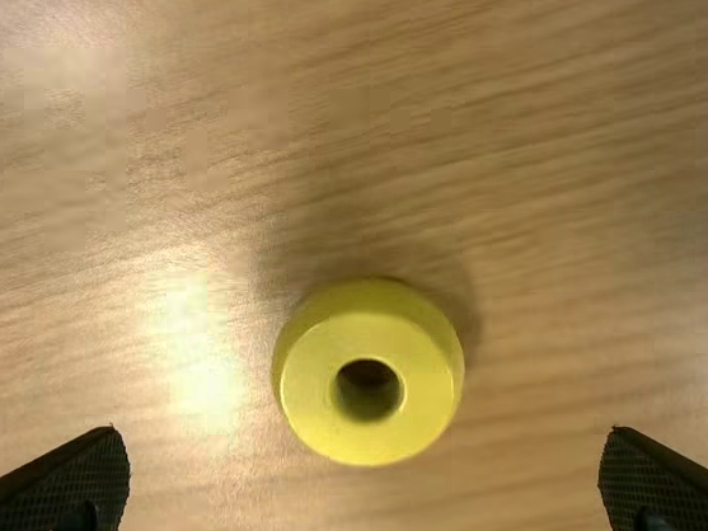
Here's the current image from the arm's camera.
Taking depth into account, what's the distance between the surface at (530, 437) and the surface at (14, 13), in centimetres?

approx. 16.9 cm

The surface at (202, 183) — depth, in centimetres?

approx. 12.3 cm

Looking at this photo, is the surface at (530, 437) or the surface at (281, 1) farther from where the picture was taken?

the surface at (530, 437)

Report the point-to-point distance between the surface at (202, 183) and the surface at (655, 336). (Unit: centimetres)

approx. 12.4 cm

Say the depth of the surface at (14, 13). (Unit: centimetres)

approx. 11.3 cm

